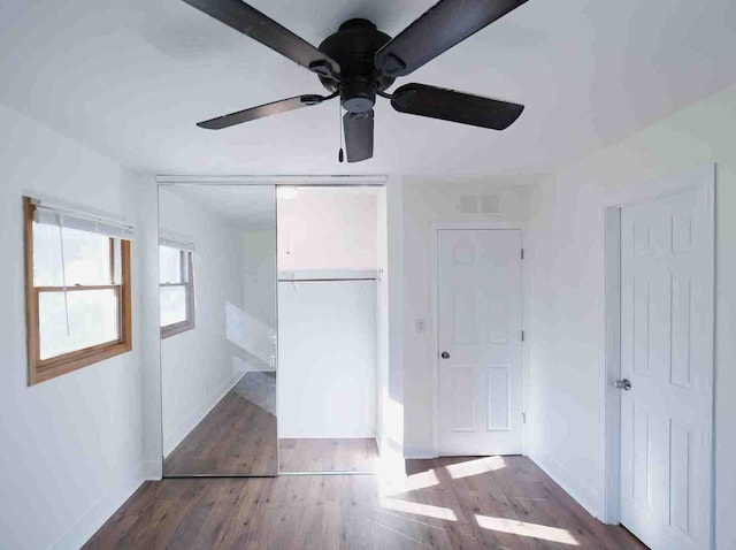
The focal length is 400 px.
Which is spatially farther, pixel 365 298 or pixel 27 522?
pixel 365 298

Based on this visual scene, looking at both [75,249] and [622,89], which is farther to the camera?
[75,249]

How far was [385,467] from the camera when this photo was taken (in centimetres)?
321

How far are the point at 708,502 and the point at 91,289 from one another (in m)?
3.53

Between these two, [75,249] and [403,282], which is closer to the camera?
[75,249]

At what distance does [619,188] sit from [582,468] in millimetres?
1865

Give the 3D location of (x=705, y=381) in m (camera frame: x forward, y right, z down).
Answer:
(1.89, 1.58, 0.50)

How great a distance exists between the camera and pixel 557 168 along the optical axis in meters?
2.98

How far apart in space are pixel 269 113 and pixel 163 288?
7.36 ft

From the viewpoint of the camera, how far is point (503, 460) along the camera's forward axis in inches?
133

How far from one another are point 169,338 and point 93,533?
4.24 feet

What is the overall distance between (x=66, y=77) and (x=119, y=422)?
7.26 ft

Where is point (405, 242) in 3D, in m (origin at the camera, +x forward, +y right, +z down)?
(3.36, 0.31, -0.27)

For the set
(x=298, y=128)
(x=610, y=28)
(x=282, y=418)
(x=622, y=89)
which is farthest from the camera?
(x=282, y=418)

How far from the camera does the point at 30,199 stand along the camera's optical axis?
2.02 metres

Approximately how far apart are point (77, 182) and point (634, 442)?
365cm

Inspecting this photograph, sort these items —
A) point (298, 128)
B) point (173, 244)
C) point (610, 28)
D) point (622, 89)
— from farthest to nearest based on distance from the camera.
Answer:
point (173, 244), point (298, 128), point (622, 89), point (610, 28)

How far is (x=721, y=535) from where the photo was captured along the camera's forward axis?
5.88 ft

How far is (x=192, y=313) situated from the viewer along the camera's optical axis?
3186 millimetres

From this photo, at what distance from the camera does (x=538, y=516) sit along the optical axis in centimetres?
261

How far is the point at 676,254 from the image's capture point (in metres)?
2.07

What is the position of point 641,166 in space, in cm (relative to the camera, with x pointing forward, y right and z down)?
(224, 152, -60)

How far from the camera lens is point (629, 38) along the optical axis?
53.4 inches
